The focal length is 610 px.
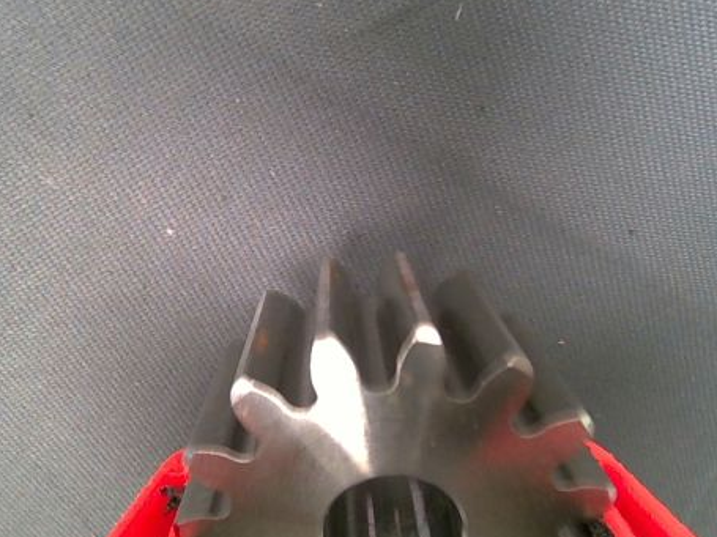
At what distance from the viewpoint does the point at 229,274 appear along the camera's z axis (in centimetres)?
10.9

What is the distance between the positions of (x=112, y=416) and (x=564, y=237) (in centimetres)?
9.5

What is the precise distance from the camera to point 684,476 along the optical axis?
0.148m

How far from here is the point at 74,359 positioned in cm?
11.1

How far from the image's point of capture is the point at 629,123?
0.114m

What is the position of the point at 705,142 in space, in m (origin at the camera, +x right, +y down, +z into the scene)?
(0.066, -0.024, 0.119)

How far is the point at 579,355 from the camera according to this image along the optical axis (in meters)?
0.128

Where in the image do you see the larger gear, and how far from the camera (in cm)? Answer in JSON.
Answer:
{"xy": [390, 446], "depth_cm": 6.4}

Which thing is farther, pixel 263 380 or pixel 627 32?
pixel 627 32

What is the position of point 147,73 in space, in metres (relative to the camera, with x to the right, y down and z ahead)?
(-0.033, -0.031, 0.095)

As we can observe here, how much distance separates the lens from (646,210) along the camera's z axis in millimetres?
121

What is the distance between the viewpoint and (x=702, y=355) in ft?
0.447

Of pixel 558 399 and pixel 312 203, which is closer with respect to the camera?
pixel 558 399

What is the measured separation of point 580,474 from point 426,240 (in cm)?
5.5

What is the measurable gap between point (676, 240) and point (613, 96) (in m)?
0.034

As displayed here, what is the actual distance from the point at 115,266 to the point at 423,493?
66mm

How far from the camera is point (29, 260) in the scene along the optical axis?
4.02 inches

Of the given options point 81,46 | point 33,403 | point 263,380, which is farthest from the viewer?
point 33,403
